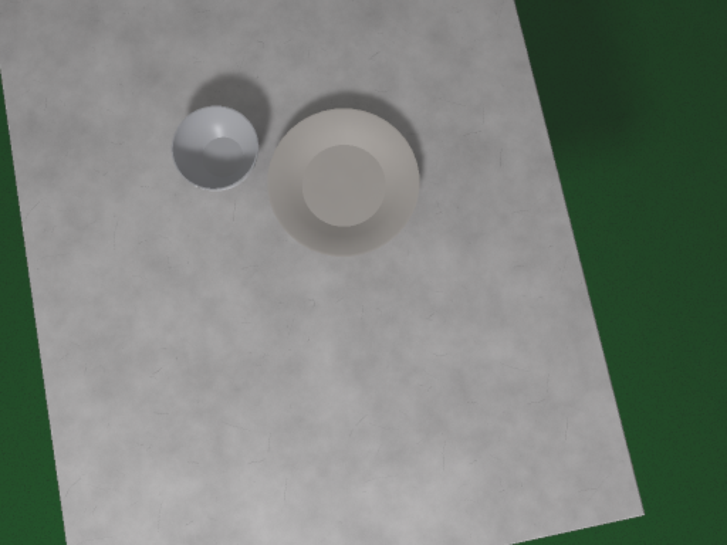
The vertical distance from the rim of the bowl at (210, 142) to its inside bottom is 1.3 in.
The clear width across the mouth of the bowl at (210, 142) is 3.7 in.
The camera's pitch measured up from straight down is 6 deg.
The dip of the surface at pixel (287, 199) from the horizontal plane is 25 deg.
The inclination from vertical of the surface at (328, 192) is 90 deg.
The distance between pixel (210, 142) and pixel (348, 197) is 6.9 in.
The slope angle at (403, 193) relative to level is 25 deg.
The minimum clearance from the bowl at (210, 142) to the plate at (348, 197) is 0.6 in.
